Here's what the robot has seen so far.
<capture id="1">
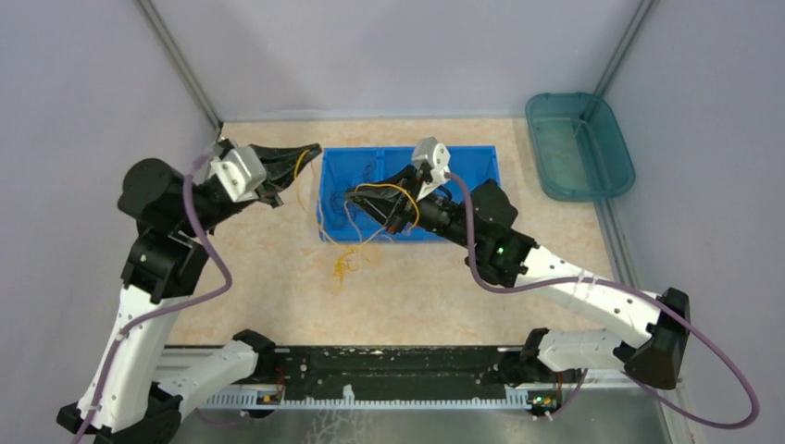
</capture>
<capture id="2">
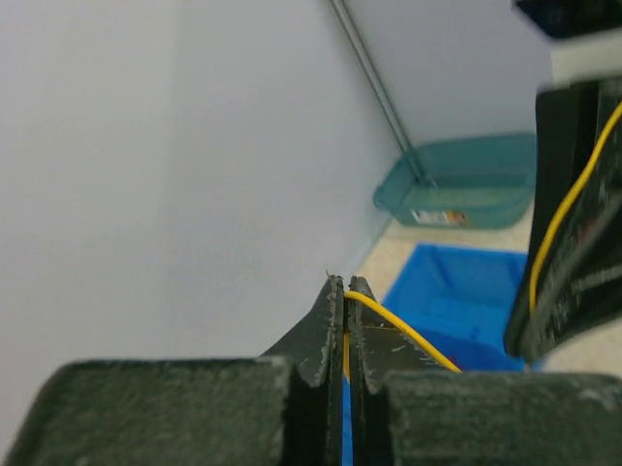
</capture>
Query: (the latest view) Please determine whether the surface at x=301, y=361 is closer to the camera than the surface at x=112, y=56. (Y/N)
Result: Y
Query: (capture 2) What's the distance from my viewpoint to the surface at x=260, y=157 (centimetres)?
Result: 80.4 centimeters
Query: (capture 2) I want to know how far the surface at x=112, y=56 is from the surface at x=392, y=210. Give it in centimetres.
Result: 59.3 centimeters
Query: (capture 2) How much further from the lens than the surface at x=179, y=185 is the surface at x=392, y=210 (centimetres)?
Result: 22.4 centimeters
